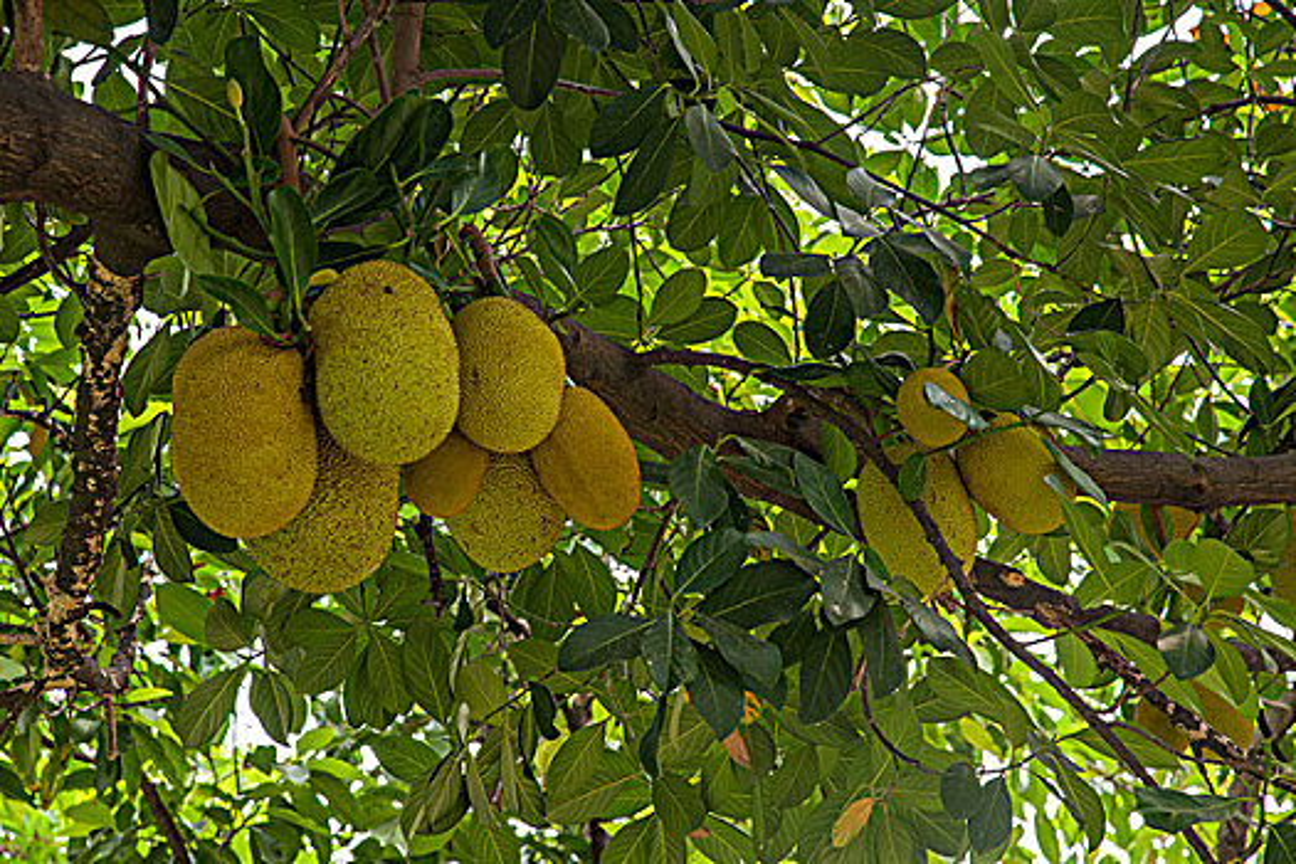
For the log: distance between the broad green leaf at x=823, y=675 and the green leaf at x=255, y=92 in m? 1.28 meters
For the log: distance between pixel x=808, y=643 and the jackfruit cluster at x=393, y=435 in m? 0.77 meters
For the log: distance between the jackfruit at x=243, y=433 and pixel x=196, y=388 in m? 0.10 meters
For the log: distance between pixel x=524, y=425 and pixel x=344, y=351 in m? 0.34 meters
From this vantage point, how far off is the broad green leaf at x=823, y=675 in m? 2.92 meters
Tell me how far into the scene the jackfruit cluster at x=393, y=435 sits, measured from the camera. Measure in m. 2.70 meters
